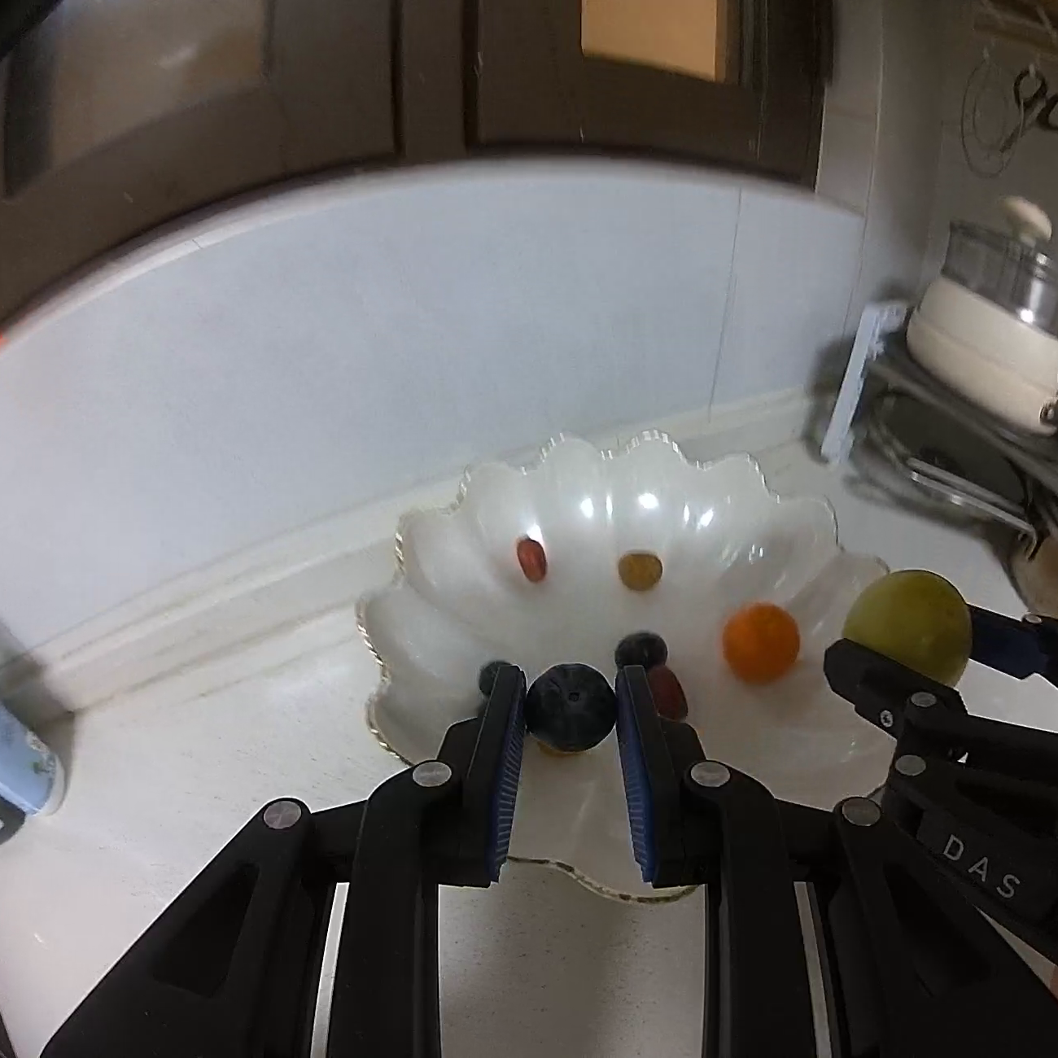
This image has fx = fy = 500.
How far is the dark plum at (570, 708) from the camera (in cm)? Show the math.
Physical size ~ 2.1 cm
Edge pixels: (570, 663), (570, 752)
Size in pixels = 752 - 663 = 89 px
Distance = focal length * physical size / size in pixels = 500 * 2.1 / 89 = 11.8 cm
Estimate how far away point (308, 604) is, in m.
0.30
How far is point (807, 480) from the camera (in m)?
0.43
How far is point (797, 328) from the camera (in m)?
0.39
